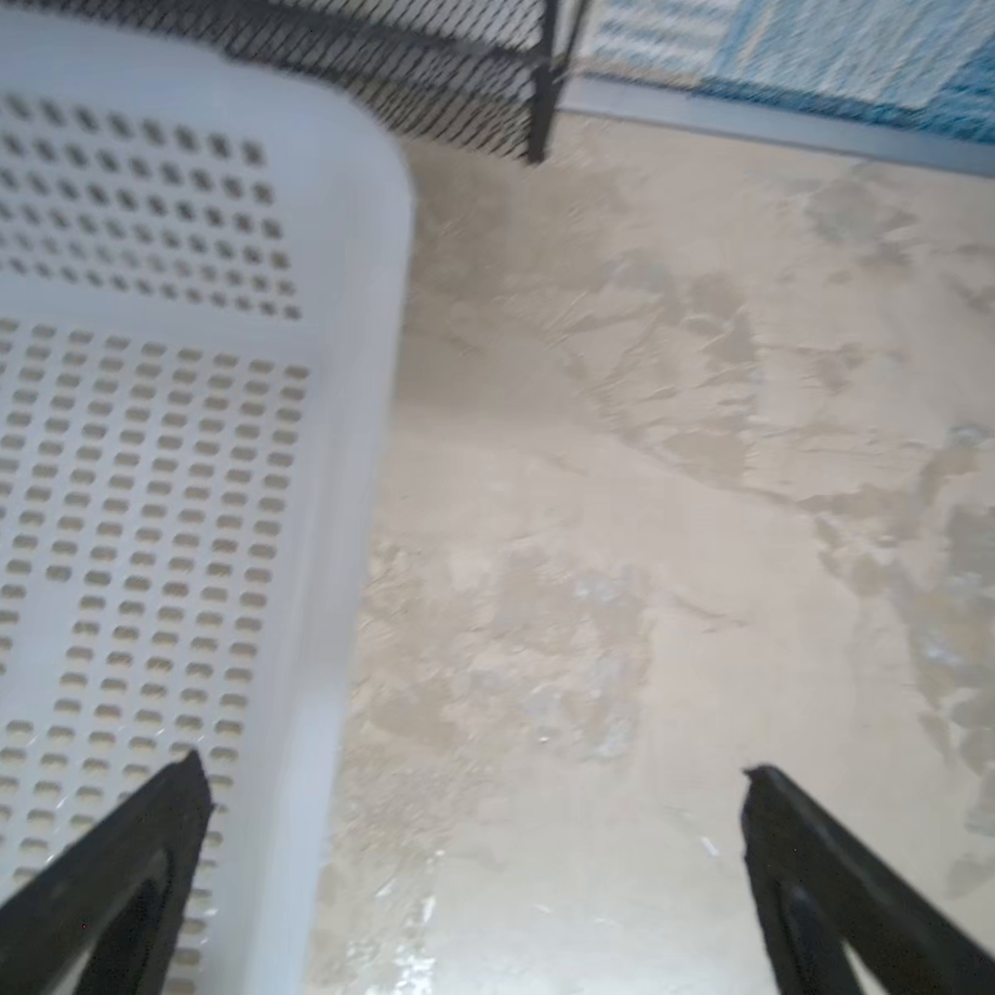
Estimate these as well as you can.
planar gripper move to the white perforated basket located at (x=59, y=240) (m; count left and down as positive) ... +0.158, -0.069
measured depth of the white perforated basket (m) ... 0.217
